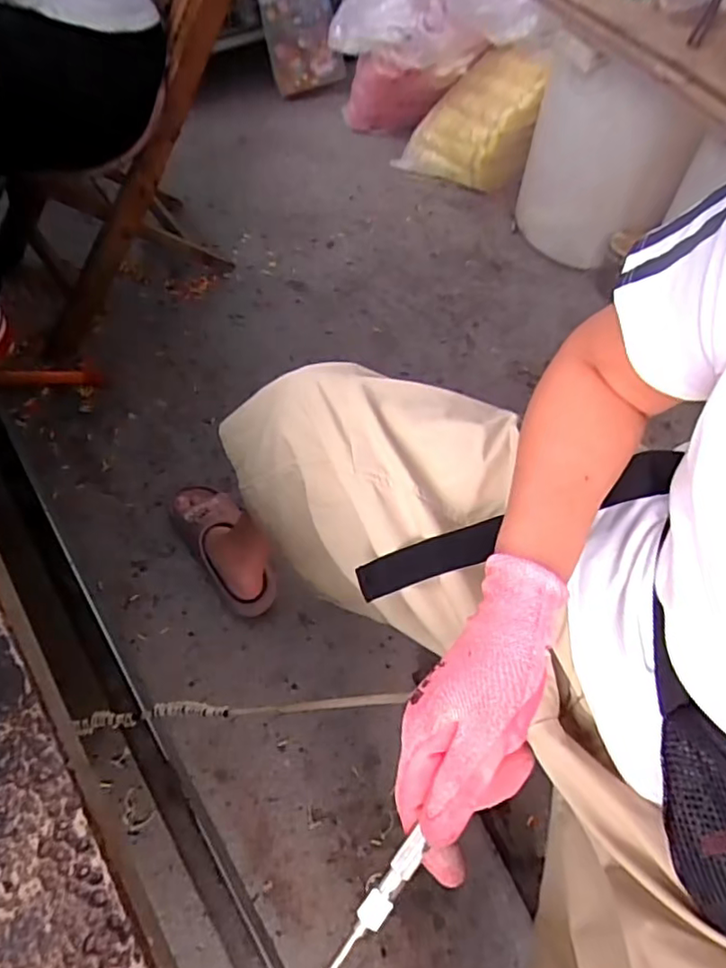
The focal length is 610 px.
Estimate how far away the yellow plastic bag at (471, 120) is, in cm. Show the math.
Edges: (515, 48), (474, 191)
Physical size ≈ 33.8 cm
Apparent size = √((515 - 474)² + (191 - 48)²) = 149 px
Depth = focal length · physical size / apparent size = 610 · 33.8 / 149 = 138.4 cm
